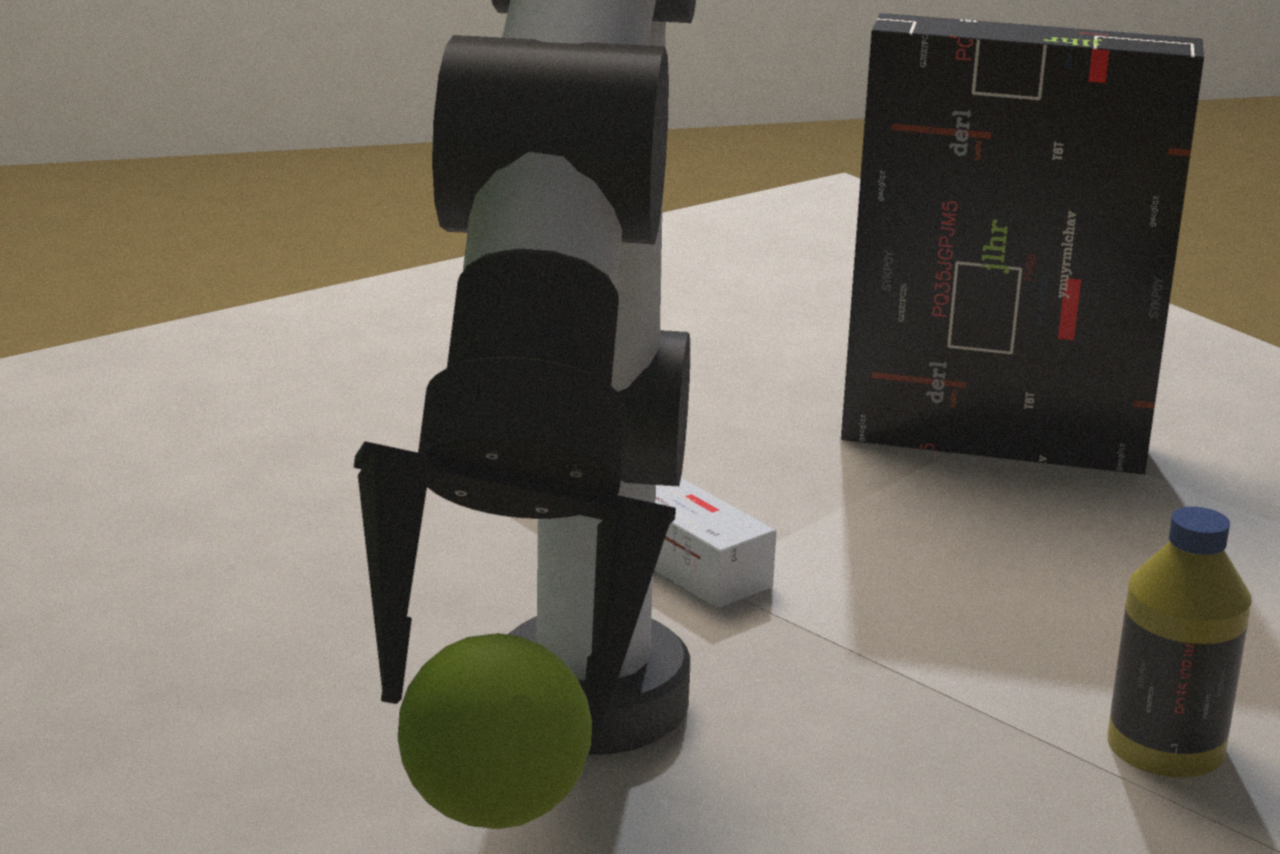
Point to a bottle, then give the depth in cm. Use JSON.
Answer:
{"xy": [1180, 651], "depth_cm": 113.6}

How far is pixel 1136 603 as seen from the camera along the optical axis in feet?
3.764

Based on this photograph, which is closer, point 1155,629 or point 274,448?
point 1155,629

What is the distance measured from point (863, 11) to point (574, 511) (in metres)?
3.912

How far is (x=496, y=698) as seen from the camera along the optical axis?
2.537ft

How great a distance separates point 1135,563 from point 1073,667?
14.6cm

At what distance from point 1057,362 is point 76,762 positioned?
71.1 cm

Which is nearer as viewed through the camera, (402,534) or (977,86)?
(402,534)

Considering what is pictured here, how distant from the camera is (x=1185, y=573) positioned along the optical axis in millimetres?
1132

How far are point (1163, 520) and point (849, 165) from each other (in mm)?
3041

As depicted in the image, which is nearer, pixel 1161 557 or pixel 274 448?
pixel 1161 557

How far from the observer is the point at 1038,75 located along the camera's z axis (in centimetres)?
140.9

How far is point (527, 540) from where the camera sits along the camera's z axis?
4.573 feet

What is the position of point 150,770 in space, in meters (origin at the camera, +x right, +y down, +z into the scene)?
(-0.259, 0.182, 1.146)

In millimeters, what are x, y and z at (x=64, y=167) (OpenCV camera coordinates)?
(-1134, -511, 4267)

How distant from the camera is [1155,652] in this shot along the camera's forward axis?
1143 mm

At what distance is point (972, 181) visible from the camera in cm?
144.7

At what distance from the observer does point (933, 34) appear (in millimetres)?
1413
